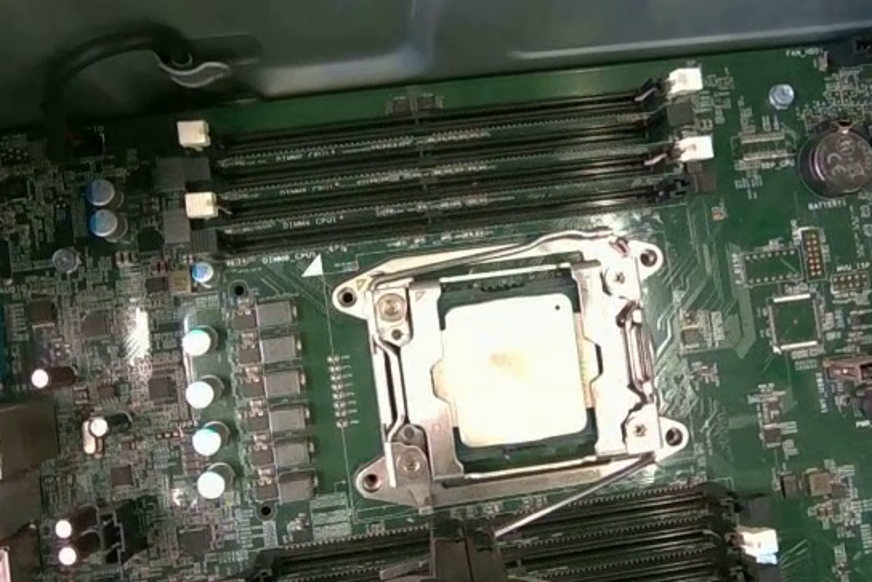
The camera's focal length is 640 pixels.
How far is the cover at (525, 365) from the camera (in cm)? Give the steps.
Physical size ≈ 8.3 cm
Endpoints: (375, 389), (646, 347)
Size in pixels = √((646 − 375)² + (389 − 347)²) = 274 px
Depth = focal length × physical size / size in pixels = 640 × 8.3 / 274 = 19.4 cm
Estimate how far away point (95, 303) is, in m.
0.188
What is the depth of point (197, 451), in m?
0.180
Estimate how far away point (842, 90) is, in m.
0.206
